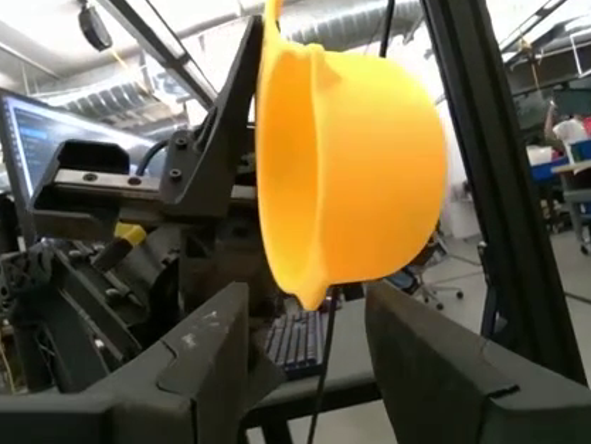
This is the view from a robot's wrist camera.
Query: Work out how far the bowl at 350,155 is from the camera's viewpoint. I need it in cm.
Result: About 11.9cm.
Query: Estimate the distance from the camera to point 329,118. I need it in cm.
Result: About 11.8cm.
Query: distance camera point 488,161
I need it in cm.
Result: About 34.8cm.
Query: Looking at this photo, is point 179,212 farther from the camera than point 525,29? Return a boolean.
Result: False
